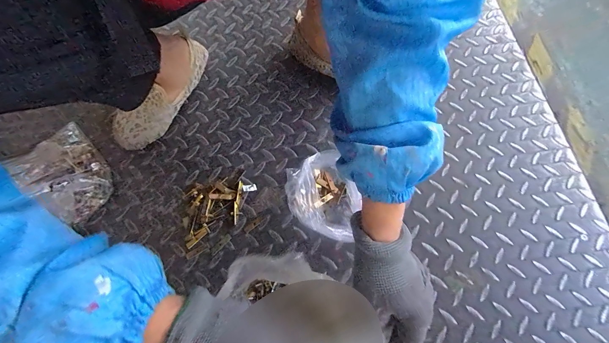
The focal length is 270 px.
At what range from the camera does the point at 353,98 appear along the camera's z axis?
0.229 meters

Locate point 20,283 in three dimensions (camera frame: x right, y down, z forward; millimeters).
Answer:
(-181, 71, 173)

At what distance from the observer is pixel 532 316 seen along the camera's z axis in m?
0.394

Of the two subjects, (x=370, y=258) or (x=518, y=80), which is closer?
(x=370, y=258)

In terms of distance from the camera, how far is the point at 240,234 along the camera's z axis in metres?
0.440

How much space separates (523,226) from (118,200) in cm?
66.7

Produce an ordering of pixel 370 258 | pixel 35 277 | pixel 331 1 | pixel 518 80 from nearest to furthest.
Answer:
pixel 35 277, pixel 331 1, pixel 370 258, pixel 518 80

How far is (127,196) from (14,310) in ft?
1.067

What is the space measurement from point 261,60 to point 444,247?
482 mm

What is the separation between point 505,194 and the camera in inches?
17.80

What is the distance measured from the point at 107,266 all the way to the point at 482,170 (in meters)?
0.530

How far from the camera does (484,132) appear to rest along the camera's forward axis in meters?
0.492

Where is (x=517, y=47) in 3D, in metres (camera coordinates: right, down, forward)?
(0.436, -0.253, 0.555)

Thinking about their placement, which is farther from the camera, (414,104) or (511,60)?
(511,60)

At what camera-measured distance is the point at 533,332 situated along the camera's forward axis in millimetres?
387

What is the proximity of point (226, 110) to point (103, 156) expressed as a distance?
23.1 centimetres

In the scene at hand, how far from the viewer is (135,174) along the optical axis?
0.483 m

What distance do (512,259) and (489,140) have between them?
203mm

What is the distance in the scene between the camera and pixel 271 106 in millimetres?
518

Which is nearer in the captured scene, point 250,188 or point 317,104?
point 250,188

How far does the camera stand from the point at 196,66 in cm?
50.7

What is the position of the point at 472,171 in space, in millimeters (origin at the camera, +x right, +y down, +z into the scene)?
(290, 0, 469)

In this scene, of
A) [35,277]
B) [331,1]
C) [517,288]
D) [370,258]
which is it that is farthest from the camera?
[517,288]
